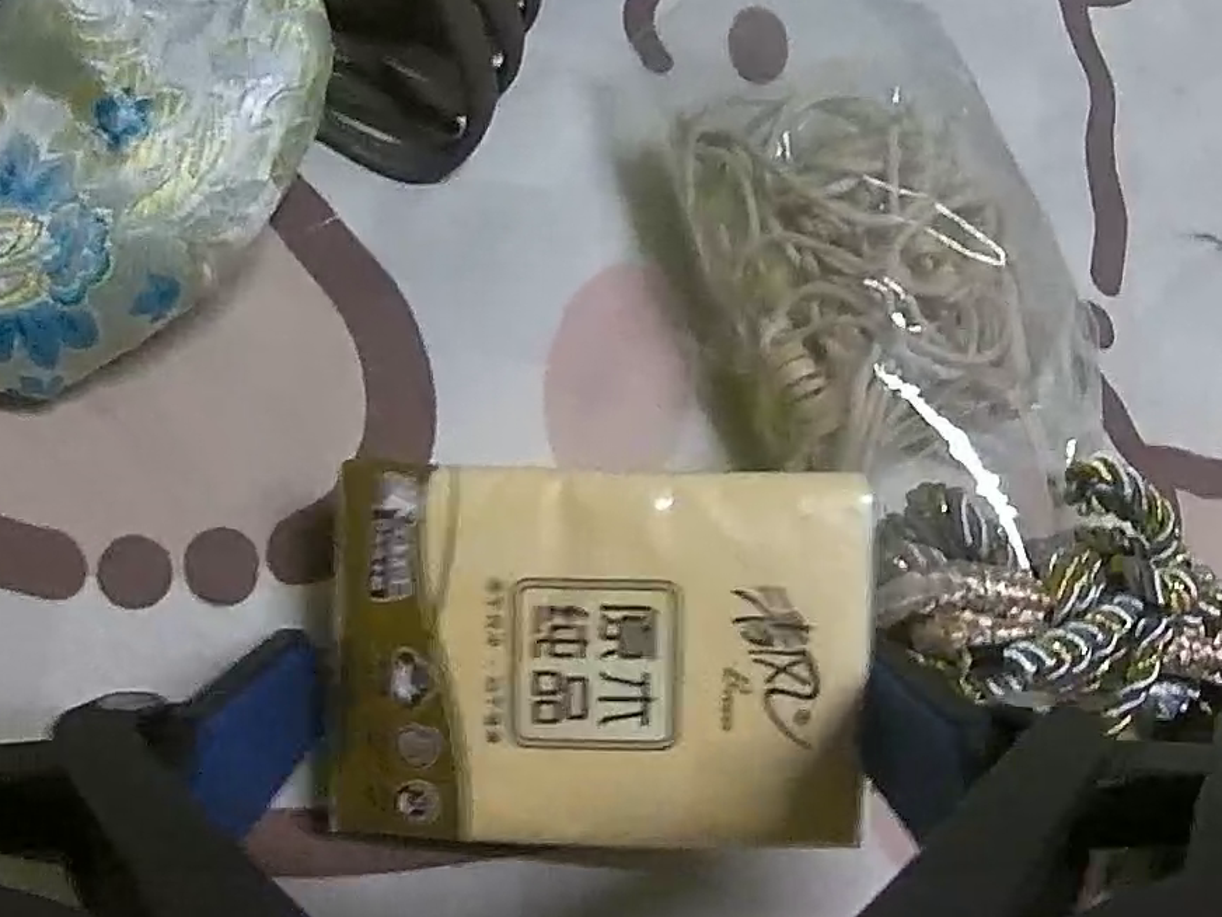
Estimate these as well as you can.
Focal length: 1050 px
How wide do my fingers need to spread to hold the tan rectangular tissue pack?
5.0 centimeters.

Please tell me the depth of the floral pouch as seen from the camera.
14.1 centimeters.

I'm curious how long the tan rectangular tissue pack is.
7.0 centimeters.

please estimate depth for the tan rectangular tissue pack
13.3 centimeters.

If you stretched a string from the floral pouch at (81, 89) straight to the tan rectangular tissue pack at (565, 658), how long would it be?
11.0 centimeters.

